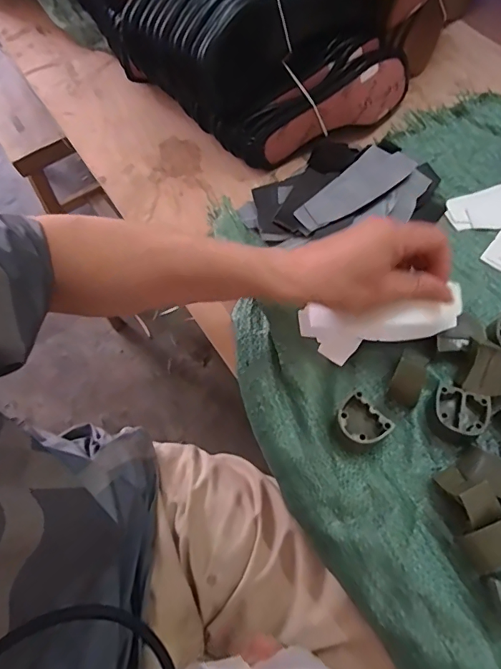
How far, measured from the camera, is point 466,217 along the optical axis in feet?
1.551

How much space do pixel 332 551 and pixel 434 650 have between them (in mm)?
90

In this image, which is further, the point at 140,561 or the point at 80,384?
the point at 80,384

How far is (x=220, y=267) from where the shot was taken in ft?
1.152

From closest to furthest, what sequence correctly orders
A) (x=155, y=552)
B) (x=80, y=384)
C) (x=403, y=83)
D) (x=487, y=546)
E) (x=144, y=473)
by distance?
(x=487, y=546) < (x=155, y=552) < (x=144, y=473) < (x=403, y=83) < (x=80, y=384)

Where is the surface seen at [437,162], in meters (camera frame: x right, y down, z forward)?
(0.219, -0.201, 0.504)

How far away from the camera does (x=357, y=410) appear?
39.6 centimetres

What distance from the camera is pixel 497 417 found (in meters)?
0.390

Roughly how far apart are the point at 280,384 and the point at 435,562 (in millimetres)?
181

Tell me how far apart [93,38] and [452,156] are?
549mm

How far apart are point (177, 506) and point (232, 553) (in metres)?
0.069

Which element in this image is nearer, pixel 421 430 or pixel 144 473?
pixel 421 430

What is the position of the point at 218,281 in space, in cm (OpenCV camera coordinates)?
(-2.5, -4.3, 36.0)

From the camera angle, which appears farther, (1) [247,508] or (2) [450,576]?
(1) [247,508]

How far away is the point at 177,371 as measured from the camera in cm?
122.2

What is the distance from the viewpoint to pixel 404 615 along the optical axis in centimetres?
33.7

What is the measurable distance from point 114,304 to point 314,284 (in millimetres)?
165

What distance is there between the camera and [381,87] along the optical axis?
500 mm

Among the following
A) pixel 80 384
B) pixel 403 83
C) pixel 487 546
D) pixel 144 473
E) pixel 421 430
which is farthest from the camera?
pixel 80 384

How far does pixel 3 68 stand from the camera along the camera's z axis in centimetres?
82.9

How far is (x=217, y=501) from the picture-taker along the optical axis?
467mm

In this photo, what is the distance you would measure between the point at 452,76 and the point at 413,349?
0.404 meters

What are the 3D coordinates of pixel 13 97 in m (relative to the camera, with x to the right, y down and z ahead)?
(-0.422, -0.422, 0.796)
